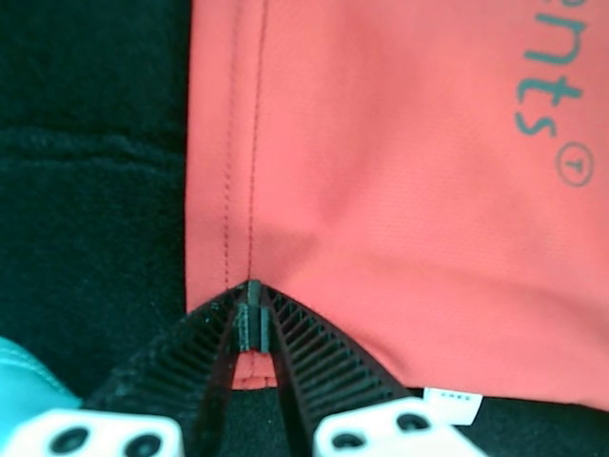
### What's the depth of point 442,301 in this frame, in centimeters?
14.9 centimeters

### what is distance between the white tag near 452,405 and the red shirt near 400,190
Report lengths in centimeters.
8.2 centimeters

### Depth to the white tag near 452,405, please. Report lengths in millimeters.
158 millimeters

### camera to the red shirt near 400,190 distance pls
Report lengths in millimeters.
141 millimeters

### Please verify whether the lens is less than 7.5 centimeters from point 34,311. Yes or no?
no

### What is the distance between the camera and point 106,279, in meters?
0.145 meters

